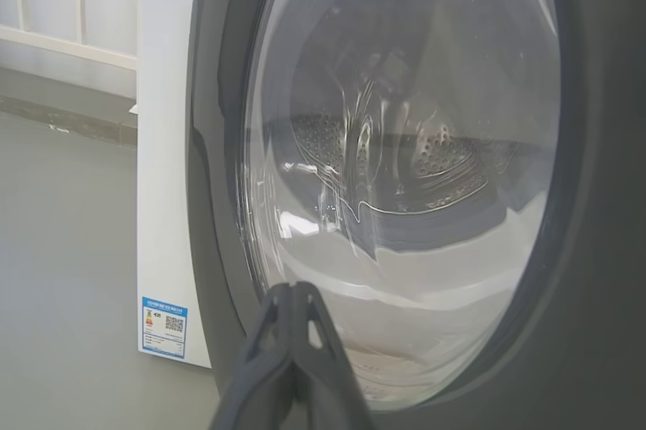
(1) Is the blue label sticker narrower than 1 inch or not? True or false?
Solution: false
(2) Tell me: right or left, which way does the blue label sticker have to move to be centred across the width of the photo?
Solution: right
